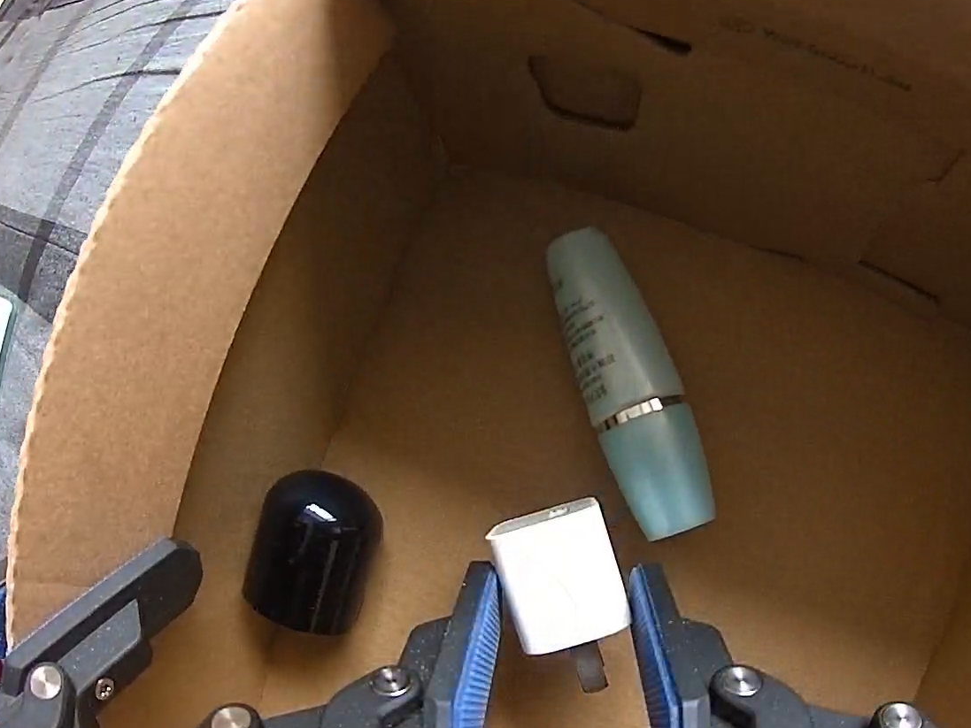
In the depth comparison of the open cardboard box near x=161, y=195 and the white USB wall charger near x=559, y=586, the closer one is the open cardboard box.
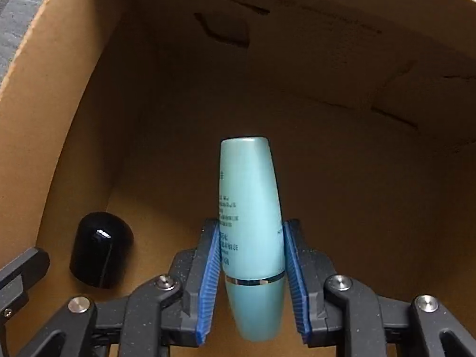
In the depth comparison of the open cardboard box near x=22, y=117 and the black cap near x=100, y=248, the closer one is the open cardboard box.
